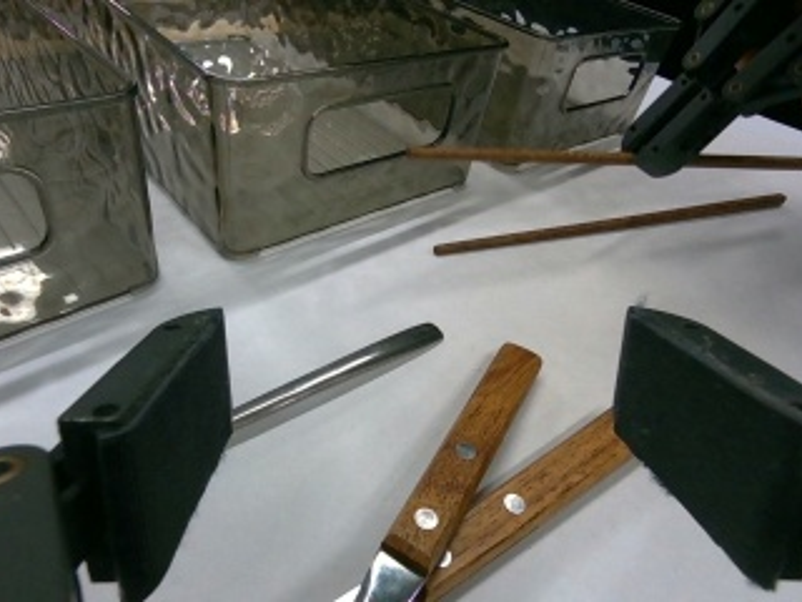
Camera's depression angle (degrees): 40
